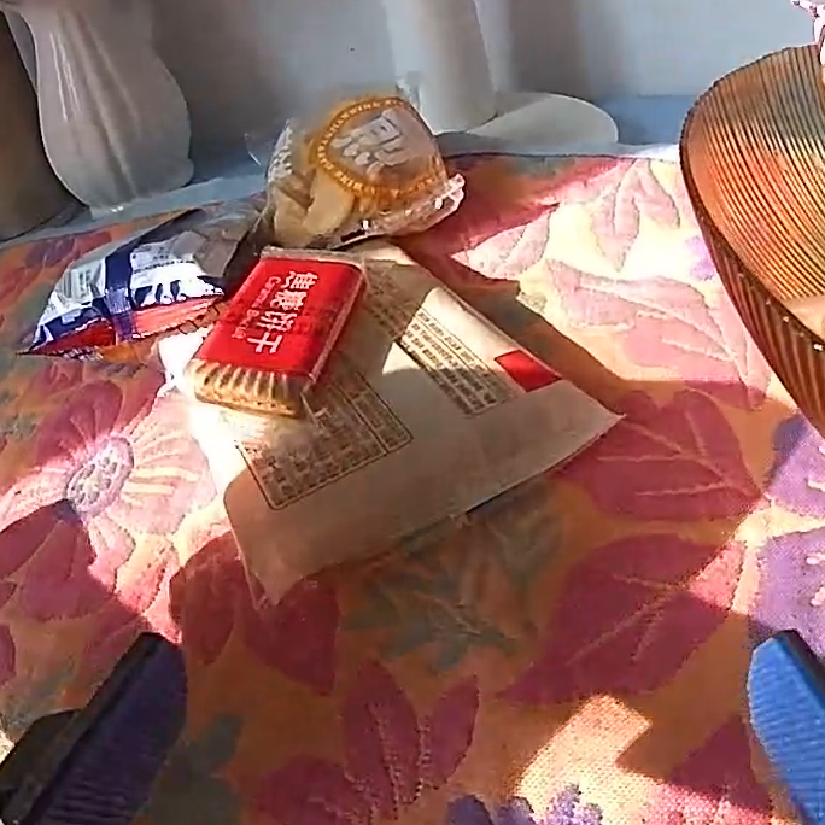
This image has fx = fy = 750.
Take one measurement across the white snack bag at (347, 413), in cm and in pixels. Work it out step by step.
True span ≈ 9.1 cm
Edge pixels: (216, 482), (502, 333)
Span in the image = √((502 − 216)² + (482 − 333)²) = 322 px
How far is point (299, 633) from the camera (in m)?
0.18
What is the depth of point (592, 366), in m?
0.23
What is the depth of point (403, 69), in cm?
35.4
